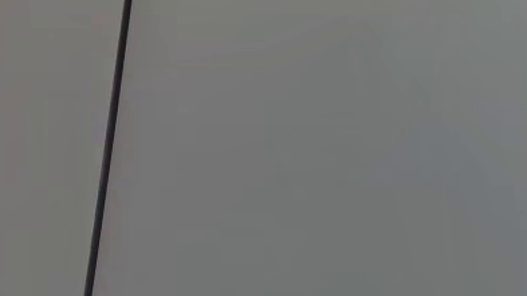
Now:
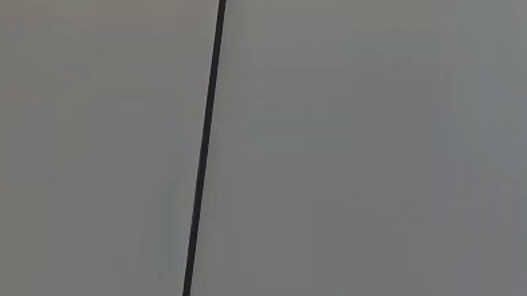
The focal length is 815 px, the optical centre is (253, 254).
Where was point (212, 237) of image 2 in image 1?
[122, 201]
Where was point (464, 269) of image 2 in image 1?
[386, 239]
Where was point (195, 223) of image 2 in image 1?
[103, 185]
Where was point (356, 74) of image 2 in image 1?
[278, 30]
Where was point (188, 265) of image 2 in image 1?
[95, 231]
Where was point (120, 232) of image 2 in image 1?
[21, 193]
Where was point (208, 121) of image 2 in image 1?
[119, 76]
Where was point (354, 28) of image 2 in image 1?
out of view
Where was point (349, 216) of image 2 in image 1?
[268, 181]
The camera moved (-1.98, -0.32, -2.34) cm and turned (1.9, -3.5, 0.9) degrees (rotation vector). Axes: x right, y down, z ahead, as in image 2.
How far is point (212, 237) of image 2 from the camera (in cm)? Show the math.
Same point in image 1: (122, 201)
Lens distortion: small
Without the rotation = (122, 201) rotated by (-1.9, 3.5, -0.9) degrees = (172, 230)
Parallax in x = 172 − 212 = -40 px
Pixels from centre = 172 − 253 = -81 px
Depth = (focal length × move right − pixels from centre × move ahead) ÷ parallax = (815 × (-1.98) − (-81) × (-2.34)) ÷ (-40) = (-1613.7 − 189.54) ÷ (-40) = -1803.24 ÷ (-40) = 45.1 cm
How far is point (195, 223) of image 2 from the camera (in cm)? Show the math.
Same point in image 1: (103, 185)
Lens distortion: small
Without the rotation = (103, 185) rotated by (-1.9, 3.5, -0.9) degrees = (153, 215)
Parallax in x = 153 − 195 = -42 px
Pixels from centre = 153 − 253 = -100 px
Depth = (focal length × move right − pixels from centre × move ahead) ÷ parallax = (815 × (-1.98) − (-100) × (-2.34)) ÷ (-42) = (-1613.7 − 234) ÷ (-42) = -1847.7 ÷ (-42) = 44.0 cm
